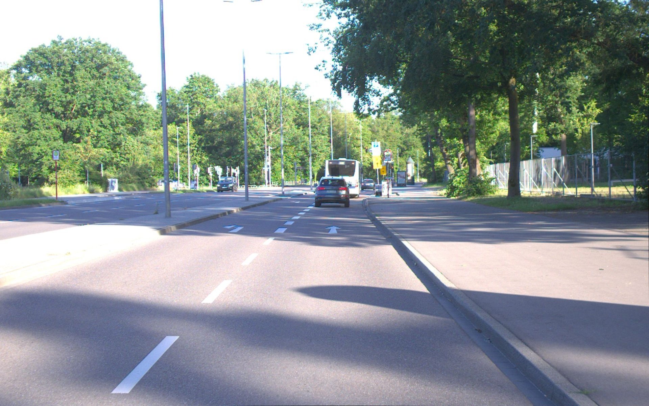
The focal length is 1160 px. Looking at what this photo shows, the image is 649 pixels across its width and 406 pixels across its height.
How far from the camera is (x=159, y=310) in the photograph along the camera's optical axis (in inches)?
525

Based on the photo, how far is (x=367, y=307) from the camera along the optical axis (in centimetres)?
1406

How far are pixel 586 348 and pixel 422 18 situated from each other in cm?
2985

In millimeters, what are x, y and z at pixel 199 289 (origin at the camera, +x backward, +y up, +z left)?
(-15793, -1226, 1676)

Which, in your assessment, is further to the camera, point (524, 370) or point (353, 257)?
point (353, 257)

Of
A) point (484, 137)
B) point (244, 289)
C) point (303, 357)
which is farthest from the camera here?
point (484, 137)

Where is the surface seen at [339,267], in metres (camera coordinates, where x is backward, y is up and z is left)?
(-19.35, -1.14, -0.29)

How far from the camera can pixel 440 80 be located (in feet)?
162

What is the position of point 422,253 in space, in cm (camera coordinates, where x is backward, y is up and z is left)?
(-2178, -102, -188)

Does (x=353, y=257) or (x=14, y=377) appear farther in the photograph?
(x=353, y=257)

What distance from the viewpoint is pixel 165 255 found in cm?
2251

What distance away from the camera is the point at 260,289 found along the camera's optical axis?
15.9 m

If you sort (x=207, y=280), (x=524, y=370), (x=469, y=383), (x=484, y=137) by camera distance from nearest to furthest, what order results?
(x=469, y=383)
(x=524, y=370)
(x=207, y=280)
(x=484, y=137)

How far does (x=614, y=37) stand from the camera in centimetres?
3548

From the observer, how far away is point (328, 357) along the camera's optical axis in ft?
33.2

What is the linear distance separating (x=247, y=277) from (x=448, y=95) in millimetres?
32965

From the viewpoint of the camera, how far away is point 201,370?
9239mm

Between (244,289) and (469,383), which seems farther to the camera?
(244,289)

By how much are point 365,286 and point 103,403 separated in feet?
28.6

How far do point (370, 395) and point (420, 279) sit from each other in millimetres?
9060

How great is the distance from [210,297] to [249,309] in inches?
52.4

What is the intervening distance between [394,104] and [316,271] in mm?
45295

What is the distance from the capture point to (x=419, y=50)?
1828 inches
